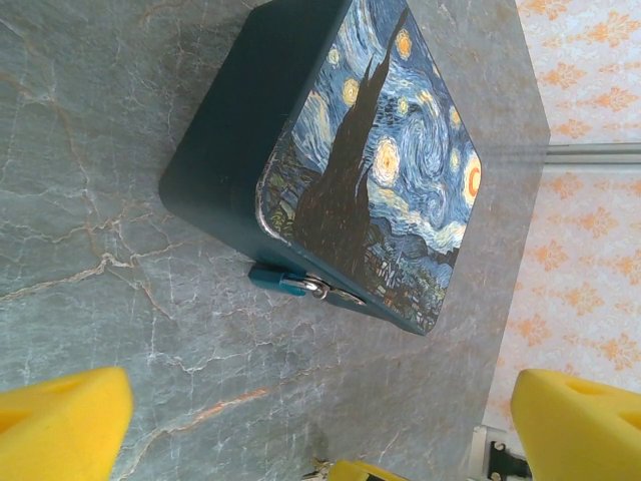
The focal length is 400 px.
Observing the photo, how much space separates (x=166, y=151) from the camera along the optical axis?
0.182 metres

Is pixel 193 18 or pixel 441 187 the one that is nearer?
pixel 193 18

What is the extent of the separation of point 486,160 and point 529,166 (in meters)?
0.205

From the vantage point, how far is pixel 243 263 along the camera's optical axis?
0.224 meters

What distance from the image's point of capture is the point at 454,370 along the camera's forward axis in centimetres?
50.5

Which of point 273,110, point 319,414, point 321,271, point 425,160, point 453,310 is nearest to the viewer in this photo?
point 273,110

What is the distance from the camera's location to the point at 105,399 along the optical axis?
85 millimetres

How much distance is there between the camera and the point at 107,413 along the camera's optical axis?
85 millimetres

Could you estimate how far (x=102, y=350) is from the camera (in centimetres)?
17.2

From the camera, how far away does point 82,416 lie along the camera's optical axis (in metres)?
0.077

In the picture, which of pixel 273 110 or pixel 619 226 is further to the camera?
pixel 619 226

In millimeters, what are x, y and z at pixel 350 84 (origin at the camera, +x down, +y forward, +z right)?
(-63, 158, 14)

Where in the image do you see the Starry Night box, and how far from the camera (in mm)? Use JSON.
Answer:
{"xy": [381, 159], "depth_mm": 181}

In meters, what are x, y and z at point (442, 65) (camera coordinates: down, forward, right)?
(-0.166, 0.371, 0.120)

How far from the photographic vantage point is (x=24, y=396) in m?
0.075

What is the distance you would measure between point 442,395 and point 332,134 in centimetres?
43.2

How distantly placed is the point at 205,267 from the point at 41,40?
0.380 ft

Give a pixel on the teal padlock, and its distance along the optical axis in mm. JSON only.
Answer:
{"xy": [279, 279], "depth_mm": 214}

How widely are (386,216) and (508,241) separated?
49.4cm
